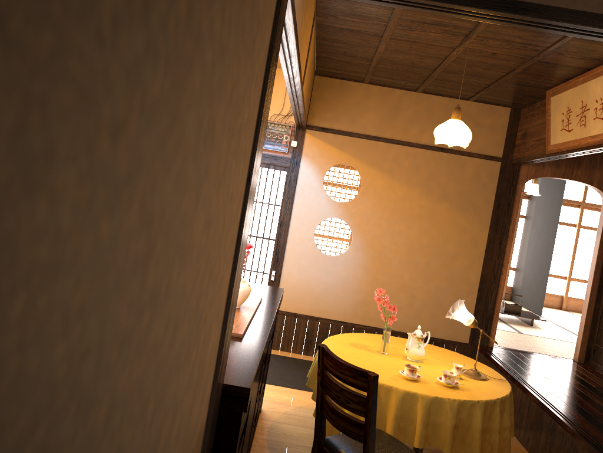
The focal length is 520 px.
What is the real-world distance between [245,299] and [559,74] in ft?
10.4

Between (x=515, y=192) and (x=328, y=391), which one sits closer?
(x=328, y=391)

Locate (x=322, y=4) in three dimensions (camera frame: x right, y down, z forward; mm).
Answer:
(145, -1434, 3624)

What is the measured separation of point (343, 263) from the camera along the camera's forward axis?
225 inches

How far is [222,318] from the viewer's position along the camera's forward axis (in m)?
1.72

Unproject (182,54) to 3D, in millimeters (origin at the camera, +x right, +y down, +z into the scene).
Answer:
(-178, -235, 784)

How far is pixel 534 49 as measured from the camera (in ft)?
12.5

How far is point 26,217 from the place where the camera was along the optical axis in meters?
0.43

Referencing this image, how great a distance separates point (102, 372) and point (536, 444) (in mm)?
4306

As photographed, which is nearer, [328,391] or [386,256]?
[328,391]

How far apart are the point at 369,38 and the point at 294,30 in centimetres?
198

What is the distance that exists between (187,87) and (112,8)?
32 cm

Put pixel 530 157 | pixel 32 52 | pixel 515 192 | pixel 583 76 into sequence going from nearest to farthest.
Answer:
pixel 32 52 → pixel 583 76 → pixel 530 157 → pixel 515 192

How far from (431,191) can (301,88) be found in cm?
259

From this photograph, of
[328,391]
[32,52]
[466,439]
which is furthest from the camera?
[466,439]

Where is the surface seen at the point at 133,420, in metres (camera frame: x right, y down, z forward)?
(-0.28, 0.34, 0.86)

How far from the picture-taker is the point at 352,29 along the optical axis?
4.04 m

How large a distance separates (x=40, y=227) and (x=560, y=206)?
9203 millimetres

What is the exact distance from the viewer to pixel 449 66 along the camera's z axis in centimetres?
455

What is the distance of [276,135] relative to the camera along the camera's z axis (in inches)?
224

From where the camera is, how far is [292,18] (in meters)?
2.20

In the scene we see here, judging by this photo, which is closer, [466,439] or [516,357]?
[466,439]

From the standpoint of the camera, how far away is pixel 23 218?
0.43 m
